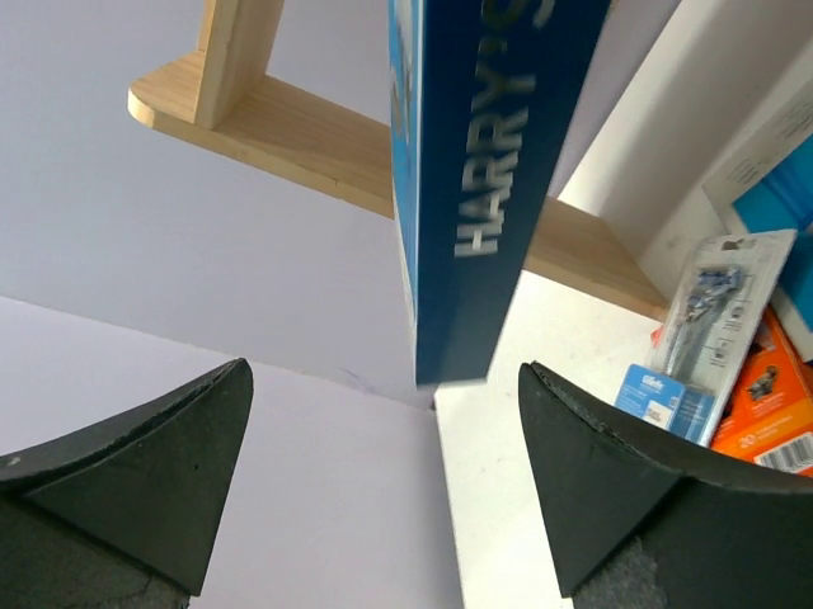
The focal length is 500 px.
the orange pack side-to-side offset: 0.218m to the right
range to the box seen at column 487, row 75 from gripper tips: 0.083m
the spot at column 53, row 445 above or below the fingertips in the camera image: below
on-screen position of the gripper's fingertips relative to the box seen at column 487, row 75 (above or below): below
